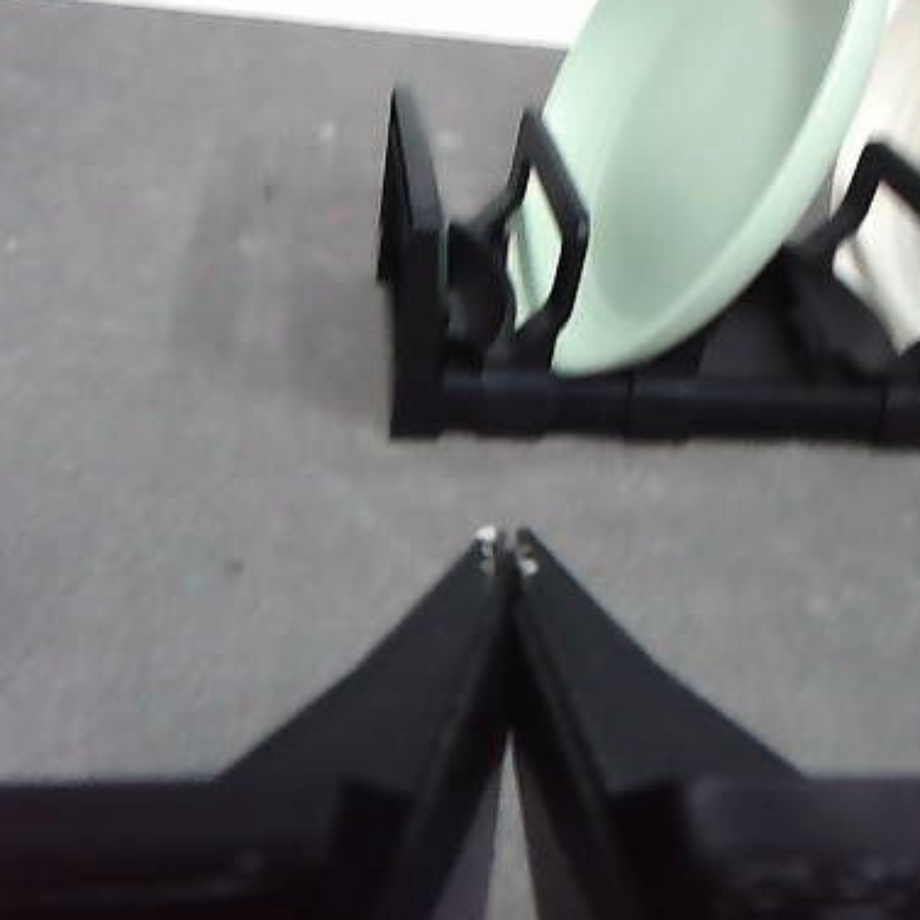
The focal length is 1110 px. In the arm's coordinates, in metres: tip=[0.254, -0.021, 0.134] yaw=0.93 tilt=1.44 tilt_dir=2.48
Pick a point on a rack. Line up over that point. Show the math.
Rack: pixel (686, 401)
Going straight down, the gripper lands: below the picture
Gap right in the picture ≈ 0.077 m
Gap up in the picture ≈ 0.220 m
Picture right, in the arm's axes = (cos(yaw), sin(yaw)) = (cos(0.93), sin(0.93)) = (0.598, 0.802)
Picture up, in the arm's axes = (-sin(yaw), cos(yaw)) = (-0.802, 0.598)
Move = gap right × picture right + gap up × picture up = 0.077 × (0.598, 0.802) + 0.220 × (-0.802, 0.598) = (-0.130, 0.193) m
Goal = tip + move = (0.254, -0.021) + (-0.130, 0.193) = (0.124, 0.172) m
Distance to move = √((-0.130)² + 0.193²) = 0.233 m
Lined up already (within 0.02 m)? 0.233 ≥ 0.02, so no
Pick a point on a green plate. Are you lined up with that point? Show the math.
Green plate: pixel (723, 89)
Going straight down, the gripper lands: below the picture
Gap right in the picture ≈ 0.078 m
Gap up in the picture ≈ 0.278 m
Picture right, in the arm's axes = (cos(yaw), sin(yaw)) = (cos(0.93), sin(0.93)) = (0.598, 0.802)
Picture up, in the arm's axes = (-sin(yaw), cos(yaw)) = (-0.802, 0.598)
Move = gap right × picture right + gap up × picture up = 0.078 × (0.598, 0.802) + 0.278 × (-0.802, 0.598) = (-0.176, 0.229) m
Goal = tip + move = (0.254, -0.021) + (-0.176, 0.229) = (0.078, 0.208) m
Distance to move = √((-0.176)² + 0.229²) = 0.289 m
Lined up (within 0.02 m)? 0.289 ≥ 0.02, so no
